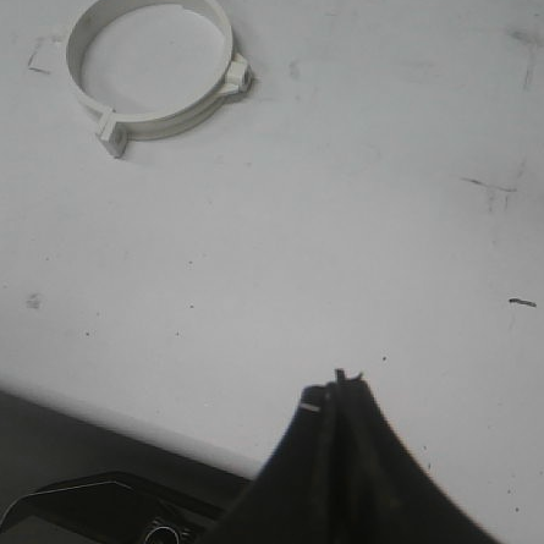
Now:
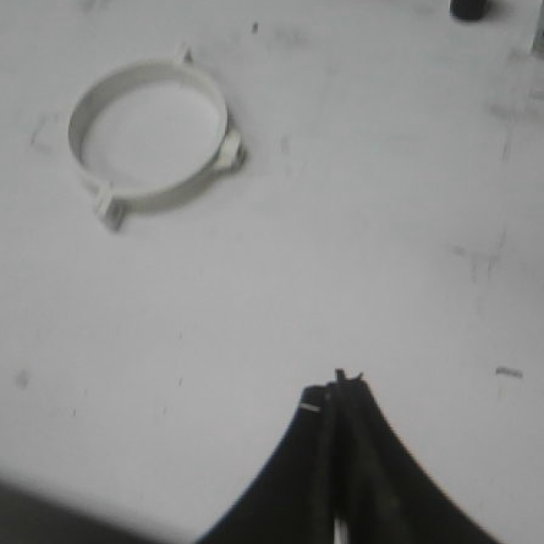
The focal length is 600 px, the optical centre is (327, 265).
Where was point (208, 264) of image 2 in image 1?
[215, 193]
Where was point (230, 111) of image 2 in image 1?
[236, 34]
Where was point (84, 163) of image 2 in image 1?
[85, 87]
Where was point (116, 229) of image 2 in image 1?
[120, 155]
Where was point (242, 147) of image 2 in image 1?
[249, 72]
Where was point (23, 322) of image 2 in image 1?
[28, 249]
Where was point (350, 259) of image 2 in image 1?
[361, 190]
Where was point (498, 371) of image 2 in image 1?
[511, 300]
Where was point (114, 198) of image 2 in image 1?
[117, 124]
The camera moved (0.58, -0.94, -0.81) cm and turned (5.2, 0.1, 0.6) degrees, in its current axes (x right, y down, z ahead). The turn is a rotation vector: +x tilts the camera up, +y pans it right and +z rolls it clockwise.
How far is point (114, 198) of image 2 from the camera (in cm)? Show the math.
Match in image 1: (117, 124)
Lens distortion: small
Without the rotation = (117, 124) rotated by (-5.2, -0.1, -0.6) degrees = (118, 183)
Disparity in y = 183 - 198 = -15 px
Pixels from centre = 183 - 265 = -82 px
Depth = (focal length · move down - pixels from centre · move ahead) / disparity = (600 · (-0.94) - (-82) · (-0.81)) / (-15) = (-564 - 66.42) / (-15) = -630.42 / (-15) = 42.0 cm
